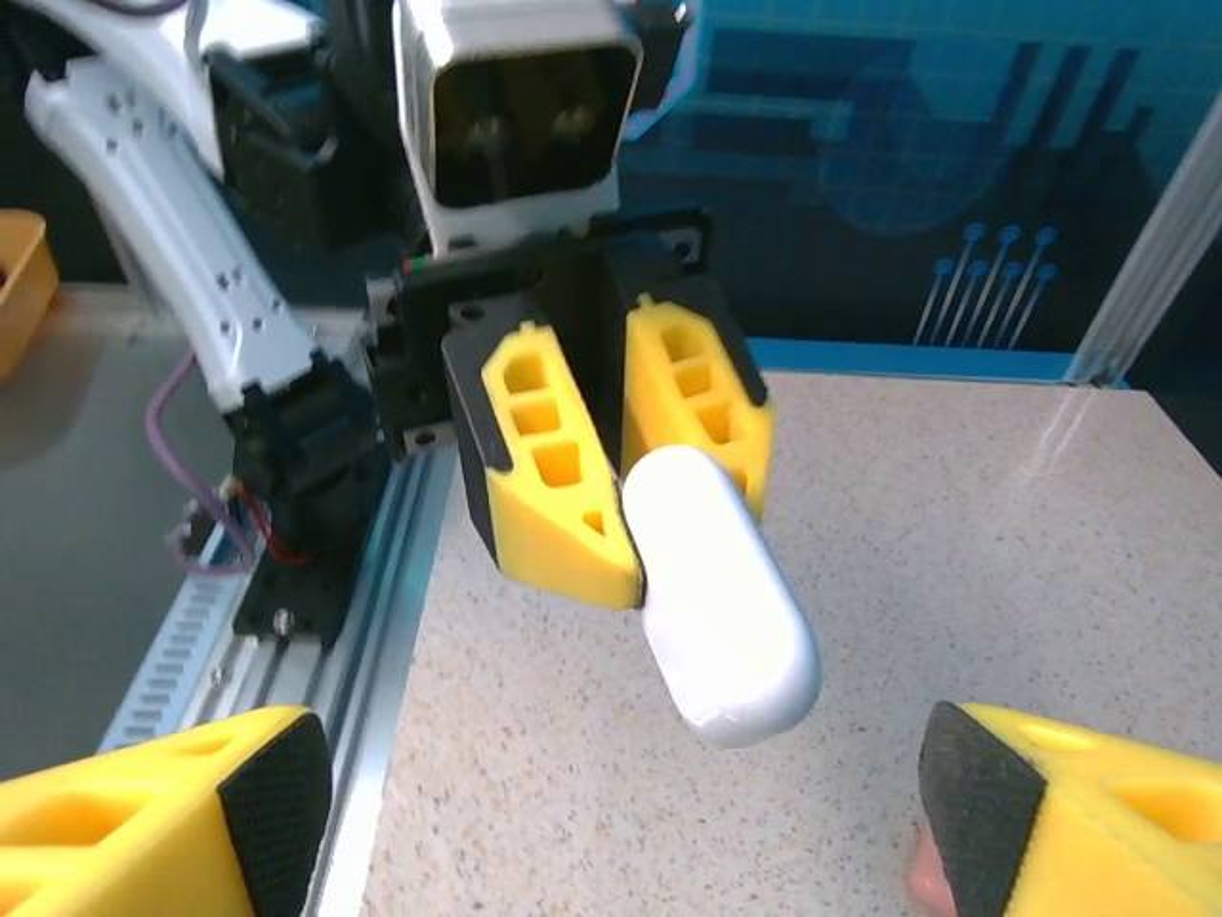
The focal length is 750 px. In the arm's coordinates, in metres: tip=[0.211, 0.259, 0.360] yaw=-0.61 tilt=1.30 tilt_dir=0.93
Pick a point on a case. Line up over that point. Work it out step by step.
Case: pixel (715, 602)
Spot straight below the gripper: below the picture
Gap right in the picture ≈ 0.019 m
Gap up in the picture ≈ 0.040 m
Picture right, in the arm's axes = (cos(yaw), sin(yaw)) = (cos(-0.61), sin(-0.61)) = (0.820, -0.573)
Picture up, in the arm's axes = (-sin(yaw), cos(yaw)) = (0.573, 0.820)
Move = gap right × picture right + gap up × picture up = 0.019 × (0.820, -0.573) + 0.040 × (0.573, 0.820) = (0.038, 0.022) m
New position = tip + move = (0.211, 0.259) + (0.038, 0.022) = (0.249, 0.281) m
Distance to move = √(0.038² + 0.022²) = 0.044 m
Lined up already (within 0.02 m)? 0.044 ≥ 0.02, so no
